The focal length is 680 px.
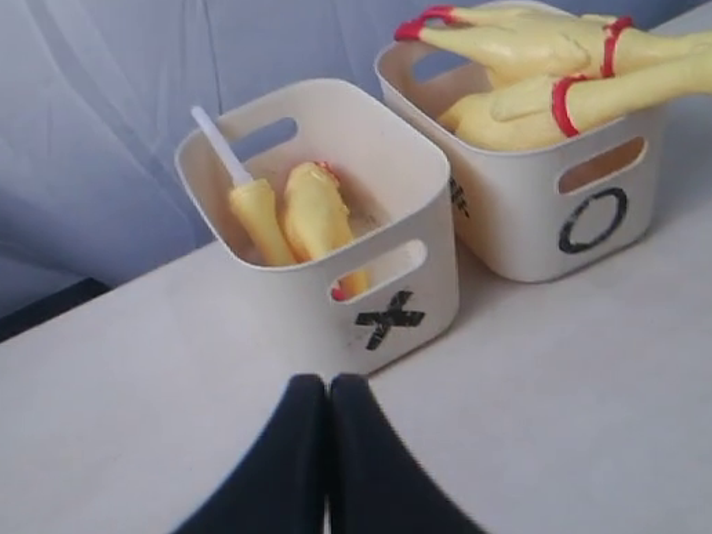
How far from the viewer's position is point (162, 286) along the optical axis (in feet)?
2.269

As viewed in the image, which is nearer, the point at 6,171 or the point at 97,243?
the point at 6,171

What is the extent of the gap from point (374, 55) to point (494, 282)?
38.0cm

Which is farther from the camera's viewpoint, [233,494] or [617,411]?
[617,411]

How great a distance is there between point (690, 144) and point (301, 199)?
0.389 metres

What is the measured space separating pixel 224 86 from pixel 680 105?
499 mm

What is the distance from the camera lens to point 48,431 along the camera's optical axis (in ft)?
1.906

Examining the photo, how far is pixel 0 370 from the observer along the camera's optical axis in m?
0.648

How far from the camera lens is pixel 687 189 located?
0.641 m

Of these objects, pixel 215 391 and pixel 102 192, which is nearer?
pixel 215 391

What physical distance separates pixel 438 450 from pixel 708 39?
13.19 inches

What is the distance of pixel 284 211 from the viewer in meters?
0.606

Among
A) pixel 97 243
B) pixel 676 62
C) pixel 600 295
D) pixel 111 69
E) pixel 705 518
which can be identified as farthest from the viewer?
pixel 97 243

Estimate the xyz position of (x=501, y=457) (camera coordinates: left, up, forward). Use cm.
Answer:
(-10.0, -13.1, 48.4)

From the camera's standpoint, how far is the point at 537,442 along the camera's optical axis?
48.7cm

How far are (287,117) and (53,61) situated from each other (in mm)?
263

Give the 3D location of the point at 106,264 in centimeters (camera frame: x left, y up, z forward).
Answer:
(34.3, 0.4, 92.2)

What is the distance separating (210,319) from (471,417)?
26.5 centimetres

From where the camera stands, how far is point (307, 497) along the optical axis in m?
0.079

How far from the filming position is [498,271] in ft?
1.960

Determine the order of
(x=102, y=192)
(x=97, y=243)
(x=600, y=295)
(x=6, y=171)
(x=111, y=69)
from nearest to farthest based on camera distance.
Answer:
(x=600, y=295)
(x=111, y=69)
(x=6, y=171)
(x=102, y=192)
(x=97, y=243)

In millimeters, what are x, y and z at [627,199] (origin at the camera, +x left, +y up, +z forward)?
(-216, 55, 557)

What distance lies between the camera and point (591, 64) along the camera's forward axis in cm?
53.1
